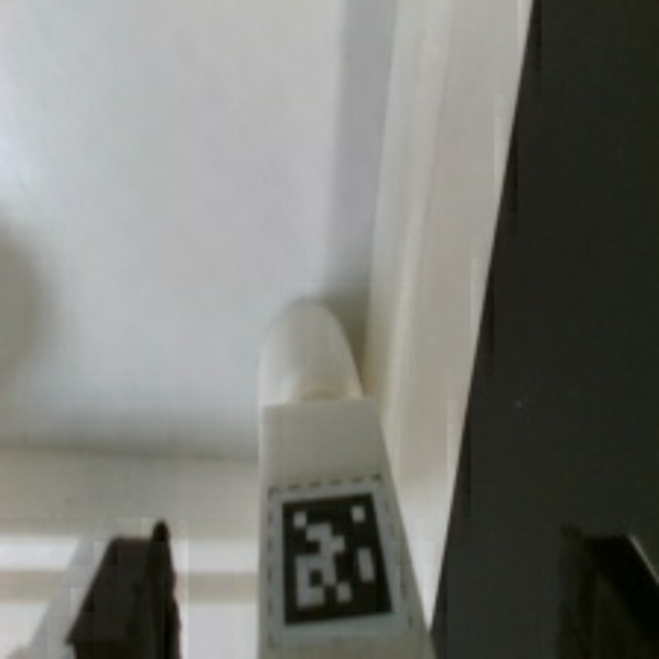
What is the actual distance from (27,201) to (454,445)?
133mm

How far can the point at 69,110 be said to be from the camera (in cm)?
13.0

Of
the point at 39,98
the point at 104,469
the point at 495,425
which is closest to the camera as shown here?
the point at 39,98

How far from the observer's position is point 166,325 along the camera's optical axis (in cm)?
14.8

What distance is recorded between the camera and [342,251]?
15.3 centimetres

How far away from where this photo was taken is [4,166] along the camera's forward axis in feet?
0.428

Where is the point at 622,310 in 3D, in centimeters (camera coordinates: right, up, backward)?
(11.1, 0.3, -18.0)

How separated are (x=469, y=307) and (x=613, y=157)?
2.85 inches

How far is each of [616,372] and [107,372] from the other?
0.189 metres

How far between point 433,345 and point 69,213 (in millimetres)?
109

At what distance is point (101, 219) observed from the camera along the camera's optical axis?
0.453ft

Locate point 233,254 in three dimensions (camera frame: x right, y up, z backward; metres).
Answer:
(-0.032, 0.012, -0.147)

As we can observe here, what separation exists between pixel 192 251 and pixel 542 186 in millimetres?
119

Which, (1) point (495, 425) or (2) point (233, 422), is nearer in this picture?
(2) point (233, 422)

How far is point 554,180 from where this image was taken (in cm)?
16.3

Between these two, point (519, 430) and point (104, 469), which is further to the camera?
point (519, 430)

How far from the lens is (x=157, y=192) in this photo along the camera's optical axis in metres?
0.139

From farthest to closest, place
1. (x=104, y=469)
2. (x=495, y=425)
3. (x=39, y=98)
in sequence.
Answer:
(x=495, y=425) > (x=104, y=469) > (x=39, y=98)

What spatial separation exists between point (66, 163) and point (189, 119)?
0.035 meters

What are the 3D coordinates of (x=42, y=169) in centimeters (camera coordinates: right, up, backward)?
(-8.3, 2.5, -13.2)

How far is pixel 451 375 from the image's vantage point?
140 mm

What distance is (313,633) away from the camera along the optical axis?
83 millimetres
